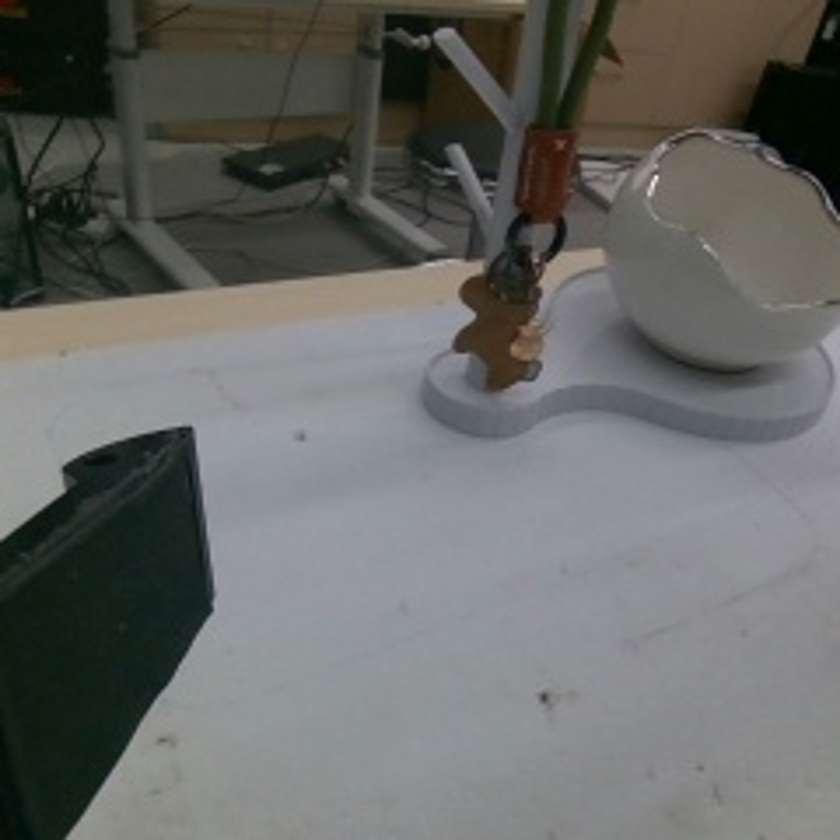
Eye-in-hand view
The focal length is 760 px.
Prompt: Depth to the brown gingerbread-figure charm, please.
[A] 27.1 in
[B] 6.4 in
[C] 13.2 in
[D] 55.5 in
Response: [C] 13.2 in

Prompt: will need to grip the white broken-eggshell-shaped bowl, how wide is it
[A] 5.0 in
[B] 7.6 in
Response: [A] 5.0 in

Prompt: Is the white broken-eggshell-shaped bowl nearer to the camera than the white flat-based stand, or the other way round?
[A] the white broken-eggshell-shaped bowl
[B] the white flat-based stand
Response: [B] the white flat-based stand

